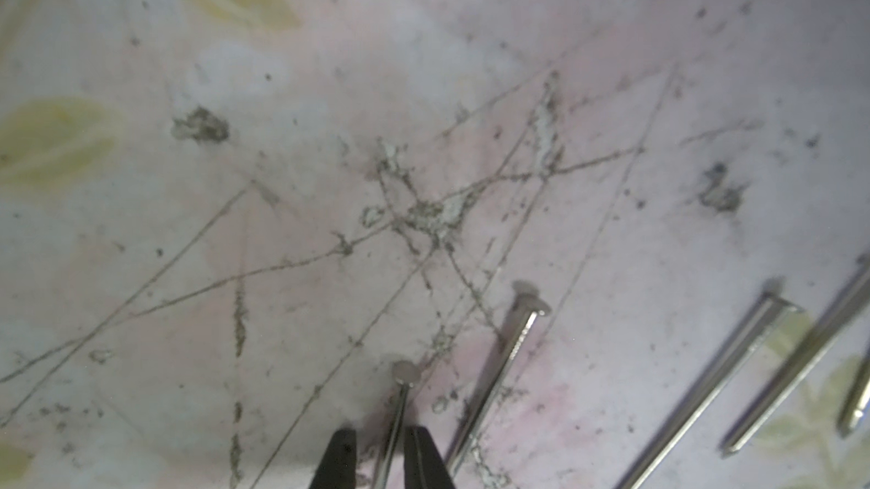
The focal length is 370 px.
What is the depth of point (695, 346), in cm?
9.7
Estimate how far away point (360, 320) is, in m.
0.086
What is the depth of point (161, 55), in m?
0.065
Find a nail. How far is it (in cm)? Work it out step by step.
Position in the image: (771, 307)
Edges: (624, 476), (783, 298)
Size in the image = √((783 - 624)² + (476 - 298)²) = 239 px
Real size ≈ 6.2 cm
Distance = focal length · real size / size in the image = 370 · 6.2 / 239 = 9.6 cm
